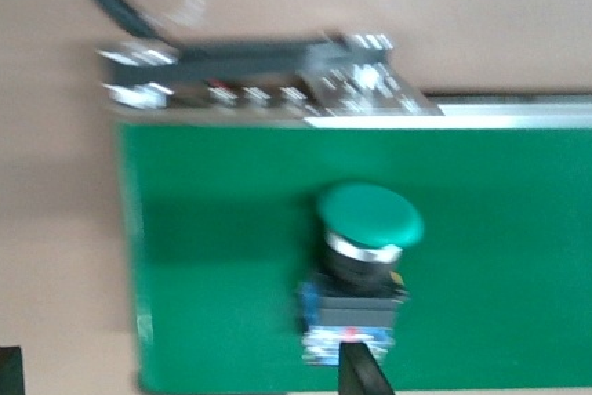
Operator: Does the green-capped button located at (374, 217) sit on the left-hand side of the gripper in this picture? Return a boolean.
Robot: False
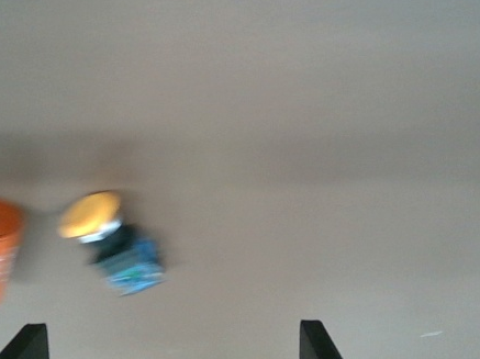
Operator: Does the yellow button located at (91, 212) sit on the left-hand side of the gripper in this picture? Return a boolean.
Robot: True
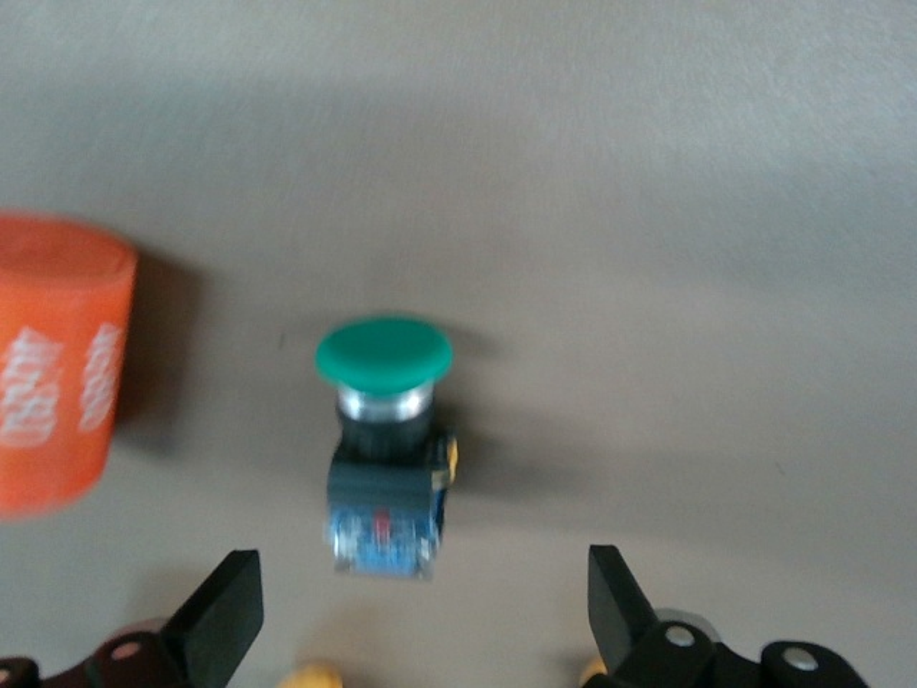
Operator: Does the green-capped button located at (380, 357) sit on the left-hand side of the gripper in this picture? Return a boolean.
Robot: True
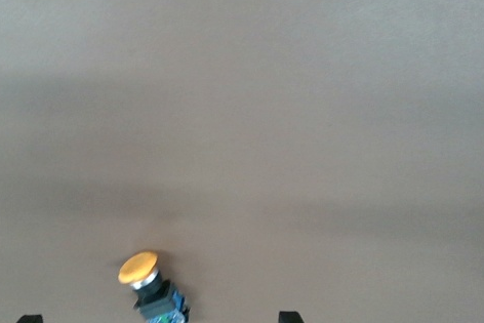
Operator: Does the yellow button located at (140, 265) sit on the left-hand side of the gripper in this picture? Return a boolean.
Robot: True
